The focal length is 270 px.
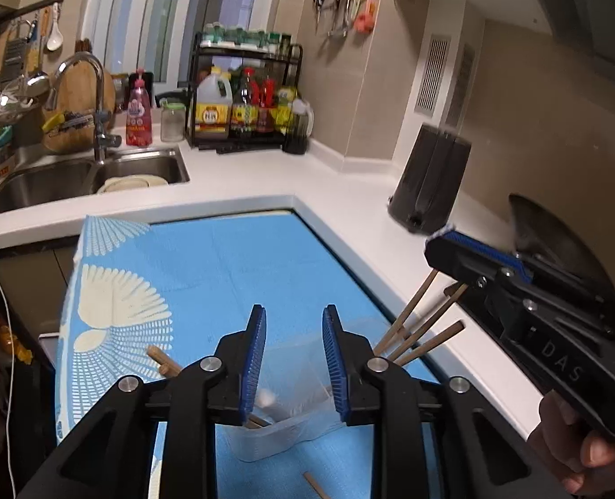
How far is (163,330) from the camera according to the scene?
1.082ft

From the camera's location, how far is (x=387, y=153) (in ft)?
2.92

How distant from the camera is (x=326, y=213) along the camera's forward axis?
23.54 inches

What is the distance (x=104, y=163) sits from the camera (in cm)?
69.1

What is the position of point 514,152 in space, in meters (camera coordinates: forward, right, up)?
(0.647, 0.663, 0.301)

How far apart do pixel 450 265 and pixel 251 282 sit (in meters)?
0.36

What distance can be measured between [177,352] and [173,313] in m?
0.07

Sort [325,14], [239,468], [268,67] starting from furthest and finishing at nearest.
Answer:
[268,67], [325,14], [239,468]

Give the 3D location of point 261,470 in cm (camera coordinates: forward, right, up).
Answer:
(21.8, -4.5, -23.6)

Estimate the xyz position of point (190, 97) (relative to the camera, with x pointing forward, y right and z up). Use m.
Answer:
(0.789, -0.405, 0.533)

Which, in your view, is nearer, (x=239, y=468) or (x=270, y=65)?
(x=239, y=468)

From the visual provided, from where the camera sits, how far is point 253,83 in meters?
0.82

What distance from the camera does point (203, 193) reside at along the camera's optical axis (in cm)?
57.4

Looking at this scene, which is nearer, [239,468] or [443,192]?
[239,468]

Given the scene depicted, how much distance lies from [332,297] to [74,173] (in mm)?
919

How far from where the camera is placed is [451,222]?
73.3cm

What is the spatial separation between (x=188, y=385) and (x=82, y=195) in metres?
0.75

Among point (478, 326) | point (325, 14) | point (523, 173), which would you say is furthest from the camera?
point (325, 14)

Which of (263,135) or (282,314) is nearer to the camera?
(282,314)

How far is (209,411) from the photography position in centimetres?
6.3

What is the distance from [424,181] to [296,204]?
0.998 ft

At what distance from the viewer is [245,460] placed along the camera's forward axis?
21.8cm

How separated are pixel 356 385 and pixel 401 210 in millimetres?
596
